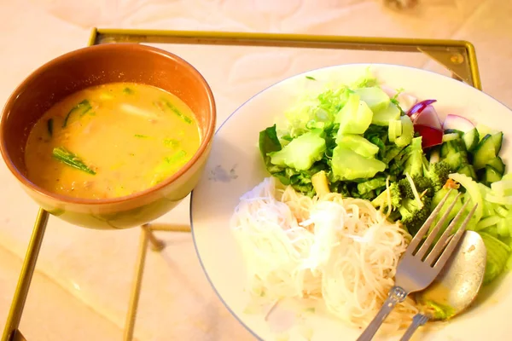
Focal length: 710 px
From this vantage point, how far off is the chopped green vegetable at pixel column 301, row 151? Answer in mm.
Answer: 487 mm.
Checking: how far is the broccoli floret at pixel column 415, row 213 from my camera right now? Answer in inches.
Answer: 18.6 in.
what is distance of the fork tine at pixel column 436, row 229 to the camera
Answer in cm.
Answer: 45.8 cm.
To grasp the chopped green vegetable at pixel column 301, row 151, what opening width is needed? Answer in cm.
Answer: 2.3 cm.
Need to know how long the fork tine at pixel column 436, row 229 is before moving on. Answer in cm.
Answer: 4.8 cm.
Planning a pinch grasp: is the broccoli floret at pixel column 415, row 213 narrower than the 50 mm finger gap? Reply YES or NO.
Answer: YES.
